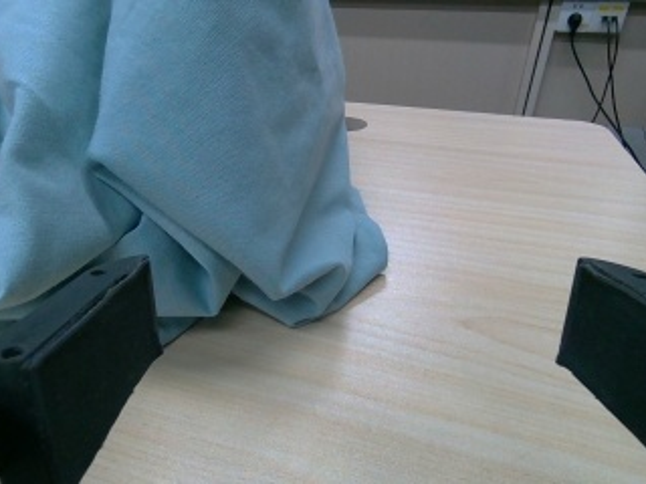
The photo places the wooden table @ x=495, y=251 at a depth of 0.26m.
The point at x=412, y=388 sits 0.18m from the camera.
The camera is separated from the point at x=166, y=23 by 0.15m.
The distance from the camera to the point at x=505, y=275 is 0.24m.
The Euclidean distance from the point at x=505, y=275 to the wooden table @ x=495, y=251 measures 0.02m.
